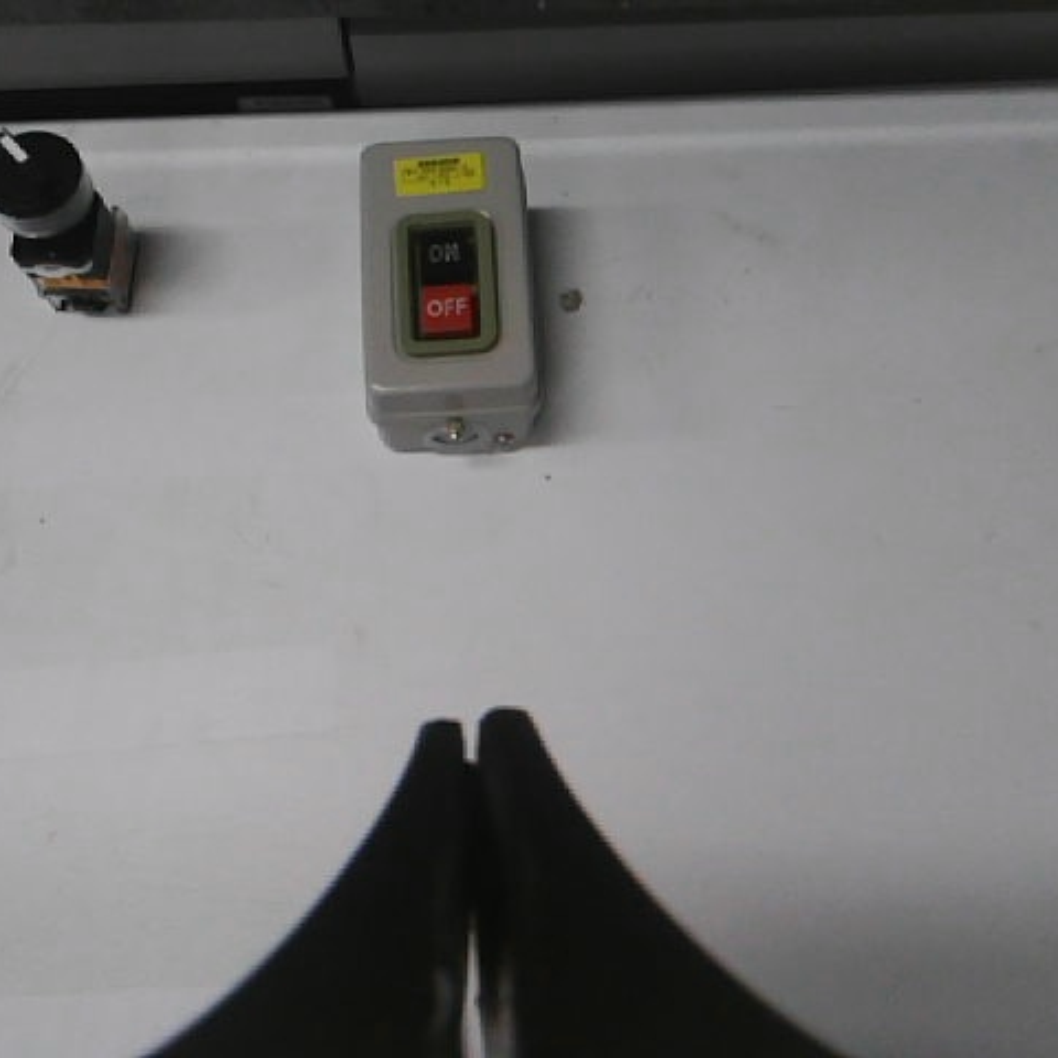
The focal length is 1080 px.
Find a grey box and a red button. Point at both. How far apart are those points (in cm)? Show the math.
Grey box: at (444, 395), depth ≈ 35.4 cm
Red button: at (444, 307), depth ≈ 35.8 cm
Offset across the image ≈ 2.9 cm
Depth offset = 35.8 − 35.4 = 0.4 cm
Total distance = √(offset across the image² + depth offset²) = √(2.9² + 0.4²) = 2.9 cm
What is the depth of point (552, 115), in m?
0.448
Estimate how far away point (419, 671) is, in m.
0.368
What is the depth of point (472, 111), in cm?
45.2
